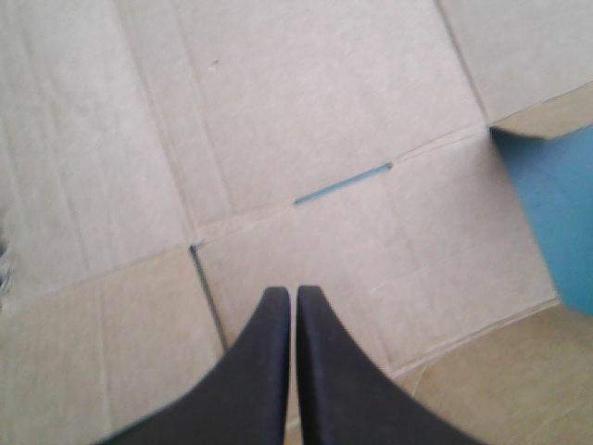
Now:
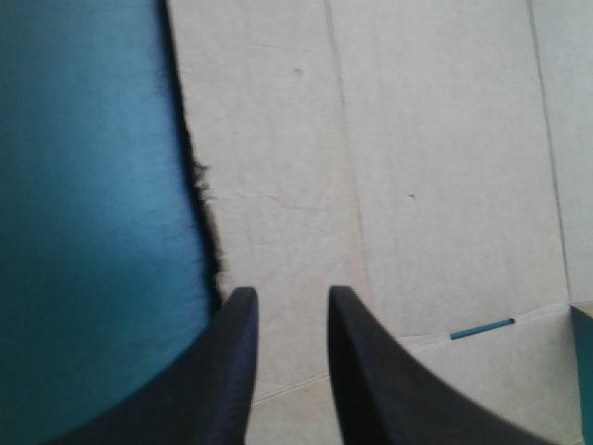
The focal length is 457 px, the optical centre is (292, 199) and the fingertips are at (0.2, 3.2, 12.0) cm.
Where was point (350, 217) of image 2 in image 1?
[139, 106]
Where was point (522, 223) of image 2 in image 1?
[380, 50]
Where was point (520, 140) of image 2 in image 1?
out of view
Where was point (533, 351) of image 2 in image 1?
[432, 194]
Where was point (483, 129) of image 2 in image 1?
out of view
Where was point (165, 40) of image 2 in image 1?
out of view
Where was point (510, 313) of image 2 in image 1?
[384, 158]
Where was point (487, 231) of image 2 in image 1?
[328, 71]
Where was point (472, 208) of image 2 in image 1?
[299, 53]
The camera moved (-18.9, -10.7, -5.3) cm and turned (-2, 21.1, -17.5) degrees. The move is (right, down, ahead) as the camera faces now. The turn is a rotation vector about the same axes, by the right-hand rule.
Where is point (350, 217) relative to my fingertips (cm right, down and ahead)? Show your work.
Same point in image 1: (139, 106)
Lens distortion: small
Without the rotation = (139, 106) rotated by (2, -21.1, 17.5) degrees = (-35, -13)
Parallax in x = -35 - 350 = -385 px
Pixels from centre = -35 - 292 = -327 px
Depth = (focal length * move right - pixels from centre * move ahead) / parallax = (457 * (-18.9) - (-327) * (-5.3)) / (-385) = (-8637.3 - 1733.1) / (-385) = -10370.4 / (-385) = 26.9 cm
Right of the camera = (x - centre x) * depth / focal length = (350 - 292) * 26.9 / 457 = 3.4 cm
Down from the camera = (y - centre y) * depth / focal length = (217 - 199) * 26.9 / 457 = 1.1 cm
Offset = (right, down, depth) - fingertips = (3.4, 1.1, 26.9) - (0.2, 3.2, 12.0) = (3.2, -2.1, 14.9) cm
Between the fingers? no
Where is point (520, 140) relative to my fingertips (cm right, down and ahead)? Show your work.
Same point in image 1: out of view, so can't triangulate
Depth by eye ≈ 32.6 cm
Right of the camera ≈ 16.0 cm
Down from the camera ≈ -4.2 cm
Offset = (right, down, depth) - fingertips = (16.0, -4.2, 32.6) - (0.2, 3.2, 12.0) = (15.8, -7.4, 20.6) cm
Between the fingers? no
